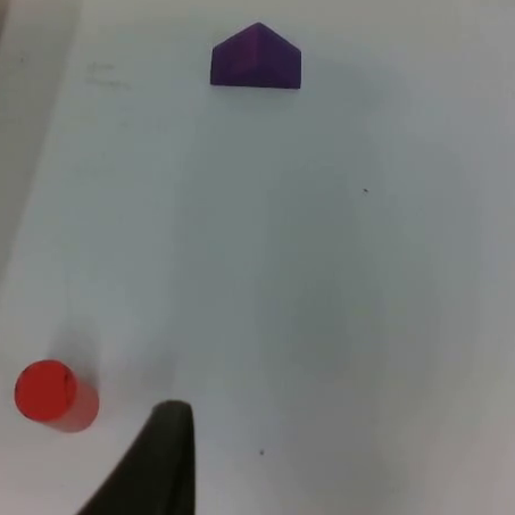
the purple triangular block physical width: 4 cm
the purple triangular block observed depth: 43 cm
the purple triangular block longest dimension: 6 cm
